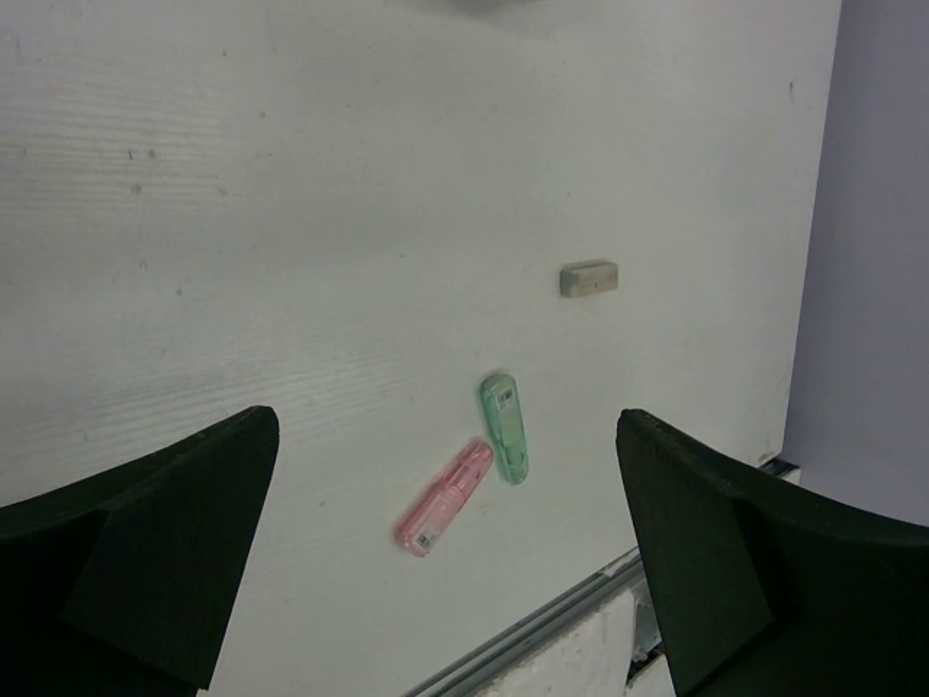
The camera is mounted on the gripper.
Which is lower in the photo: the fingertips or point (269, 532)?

Point (269, 532) is lower in the photo.

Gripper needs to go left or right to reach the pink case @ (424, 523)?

Should be left.

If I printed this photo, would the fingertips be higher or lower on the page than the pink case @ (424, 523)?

In the photo, the fingertips appear higher than the pink case @ (424, 523).

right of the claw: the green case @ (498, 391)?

Yes.

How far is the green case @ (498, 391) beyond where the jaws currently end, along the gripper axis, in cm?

Roughly 13.9 cm ahead of the tips.

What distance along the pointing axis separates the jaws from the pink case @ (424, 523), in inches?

The pink case @ (424, 523) is 2.4 in ahead.

